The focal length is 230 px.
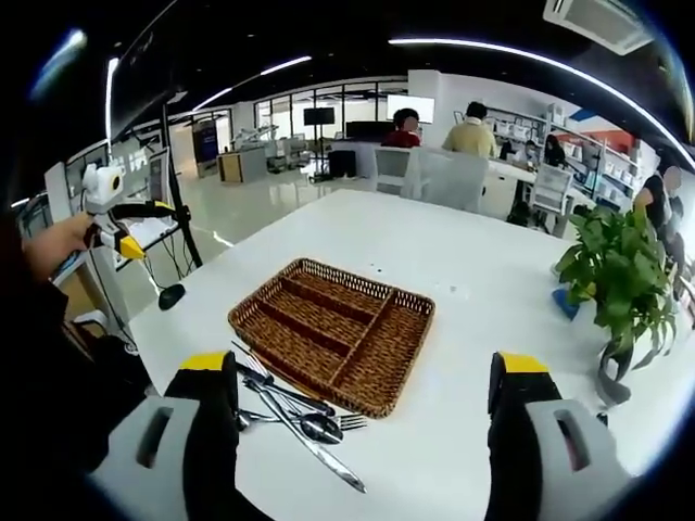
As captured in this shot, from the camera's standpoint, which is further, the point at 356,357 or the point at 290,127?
the point at 290,127

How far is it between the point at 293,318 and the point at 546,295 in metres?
0.706

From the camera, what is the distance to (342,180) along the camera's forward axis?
448.8 centimetres

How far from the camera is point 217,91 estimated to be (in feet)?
13.424

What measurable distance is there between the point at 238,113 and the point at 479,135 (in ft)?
22.102

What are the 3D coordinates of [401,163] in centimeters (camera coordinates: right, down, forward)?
(36.2, -78.0, 185.6)

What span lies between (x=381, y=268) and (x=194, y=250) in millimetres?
757

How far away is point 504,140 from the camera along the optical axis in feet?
12.614

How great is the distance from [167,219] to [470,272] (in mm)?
971

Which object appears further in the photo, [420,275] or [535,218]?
[535,218]

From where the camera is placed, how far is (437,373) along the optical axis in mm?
356

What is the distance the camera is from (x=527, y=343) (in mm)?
386

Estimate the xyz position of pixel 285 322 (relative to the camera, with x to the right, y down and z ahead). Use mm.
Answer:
(-152, 142, 435)

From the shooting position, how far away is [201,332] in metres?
0.409

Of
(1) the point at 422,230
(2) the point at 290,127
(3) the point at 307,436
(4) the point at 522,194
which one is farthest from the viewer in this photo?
(2) the point at 290,127

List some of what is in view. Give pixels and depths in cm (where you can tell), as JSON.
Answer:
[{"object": "brown wicker cutlery tray", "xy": [333, 330]}, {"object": "white round table", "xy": [456, 271], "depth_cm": 64.4}, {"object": "light stand", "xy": [182, 218], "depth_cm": 67.5}, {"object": "potted green plant", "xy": [619, 277]}]

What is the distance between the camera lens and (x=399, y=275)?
632 millimetres

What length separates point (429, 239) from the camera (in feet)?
2.721
